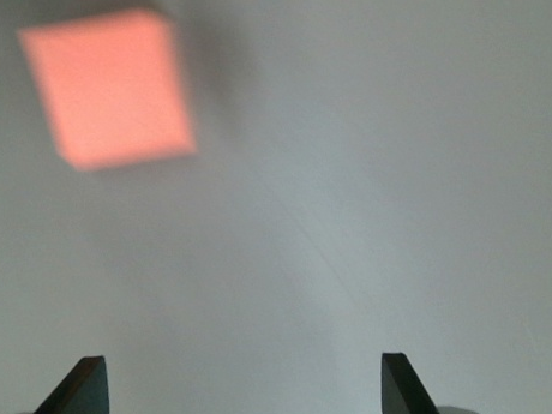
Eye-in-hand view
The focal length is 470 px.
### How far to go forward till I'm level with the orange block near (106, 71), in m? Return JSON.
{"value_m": 0.075}

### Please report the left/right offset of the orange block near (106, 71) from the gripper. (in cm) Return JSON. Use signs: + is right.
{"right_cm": -7.1}

